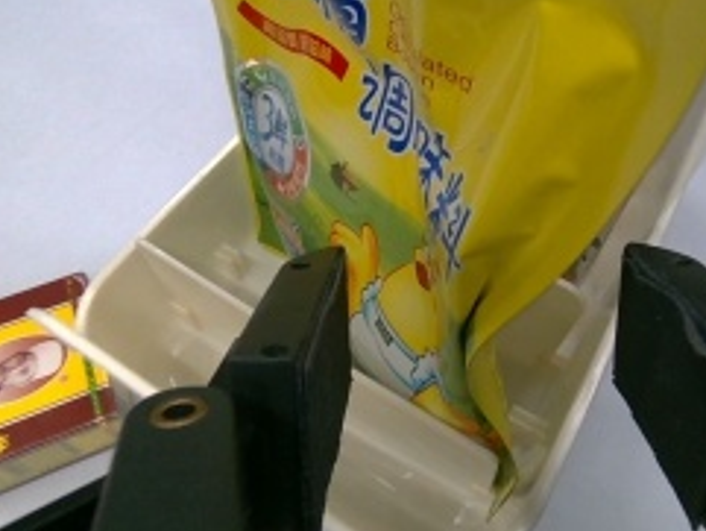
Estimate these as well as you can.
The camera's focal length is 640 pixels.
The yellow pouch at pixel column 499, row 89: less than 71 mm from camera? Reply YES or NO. NO
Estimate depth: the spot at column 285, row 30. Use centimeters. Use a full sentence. Measured from the camera, the spot at column 285, row 30 is 16.3 cm away.
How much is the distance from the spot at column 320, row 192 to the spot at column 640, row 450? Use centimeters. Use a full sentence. As the crow flies, the spot at column 320, row 192 to the spot at column 640, row 450 is 15.1 cm.
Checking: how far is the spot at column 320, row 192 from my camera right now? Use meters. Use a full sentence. The spot at column 320, row 192 has a depth from the camera of 0.176 m.
